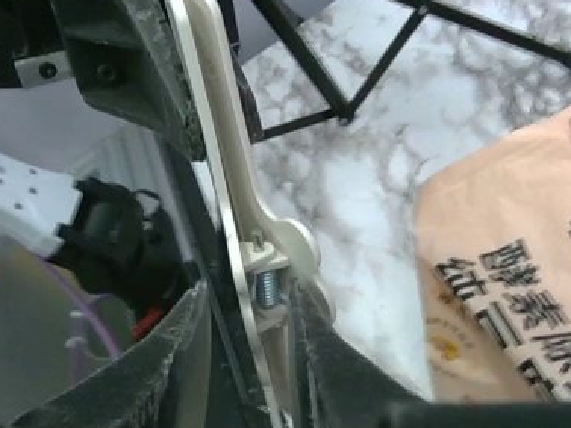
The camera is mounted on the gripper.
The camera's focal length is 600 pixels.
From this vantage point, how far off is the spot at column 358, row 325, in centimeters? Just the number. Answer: 49.9
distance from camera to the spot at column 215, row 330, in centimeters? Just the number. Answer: 56.7
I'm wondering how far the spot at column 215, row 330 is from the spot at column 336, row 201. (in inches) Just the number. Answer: 6.7
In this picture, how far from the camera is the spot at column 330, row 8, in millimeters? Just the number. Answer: 747
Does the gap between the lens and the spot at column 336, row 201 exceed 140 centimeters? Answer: no
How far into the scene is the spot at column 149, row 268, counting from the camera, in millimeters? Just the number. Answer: 568
